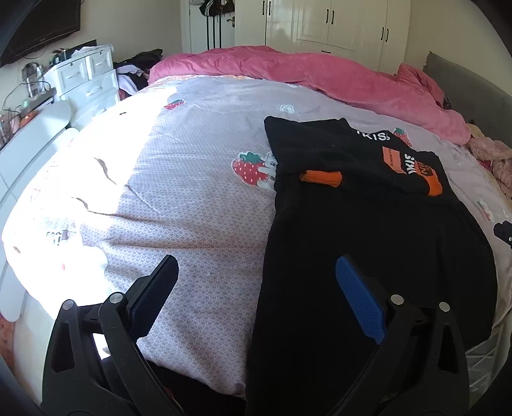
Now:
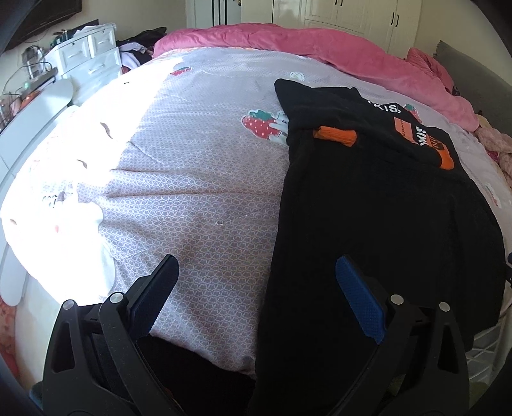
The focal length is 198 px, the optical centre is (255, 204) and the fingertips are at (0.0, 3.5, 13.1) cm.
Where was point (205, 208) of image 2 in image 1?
[199, 261]
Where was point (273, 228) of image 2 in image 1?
[259, 278]
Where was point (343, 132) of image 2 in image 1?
[329, 174]
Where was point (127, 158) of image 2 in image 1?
[126, 204]
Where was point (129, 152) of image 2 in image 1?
[127, 197]
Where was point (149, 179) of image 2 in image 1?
[147, 229]
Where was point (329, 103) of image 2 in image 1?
[317, 143]
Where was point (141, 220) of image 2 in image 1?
[143, 268]
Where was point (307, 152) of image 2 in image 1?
[293, 200]
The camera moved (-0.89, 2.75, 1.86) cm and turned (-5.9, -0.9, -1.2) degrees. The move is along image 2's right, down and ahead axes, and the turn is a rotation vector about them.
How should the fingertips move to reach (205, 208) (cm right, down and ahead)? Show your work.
Same point in image 1: (199, 261)
Lens distortion: too large to triangulate
Depth ≈ 14.8 cm
Right of the camera = (x - centre x) · depth / focal length = (205 - 255) · 14.8 / 198 = -3.7 cm
Down from the camera = (y - centre y) · depth / focal length = (208 - 204) · 14.8 / 198 = 0.3 cm
Offset = (right, down, depth) - fingertips = (-3.7, 0.3, 14.8) - (0.0, 3.5, 13.1) = (-3.7, -3.2, 1.7) cm
Is that point where the fingertips would close? no
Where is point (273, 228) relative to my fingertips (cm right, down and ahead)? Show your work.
Same point in image 1: (259, 278)
Lens distortion: too large to triangulate
Depth ≈ 14.3 cm
Right of the camera = (x - centre x) · depth / focal length = (273 - 255) · 14.3 / 198 = 1.3 cm
Down from the camera = (y - centre y) · depth / focal length = (228 - 204) · 14.3 / 198 = 1.7 cm
Offset = (right, down, depth) - fingertips = (1.3, 1.7, 14.3) - (0.0, 3.5, 13.1) = (1.3, -1.8, 1.2) cm
Is that point where the fingertips would close? no
